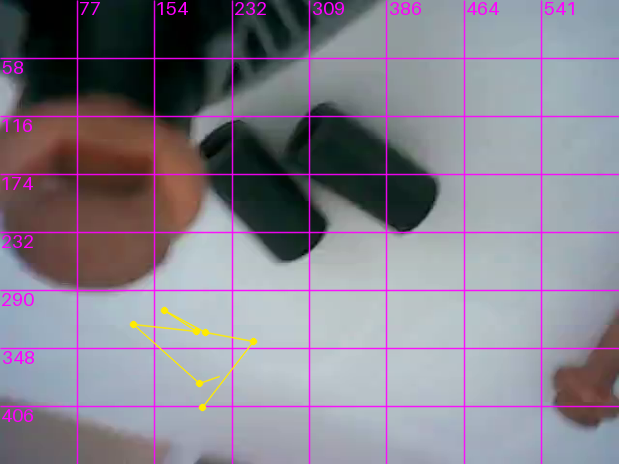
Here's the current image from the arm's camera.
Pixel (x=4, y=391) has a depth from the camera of 0.195 metres.
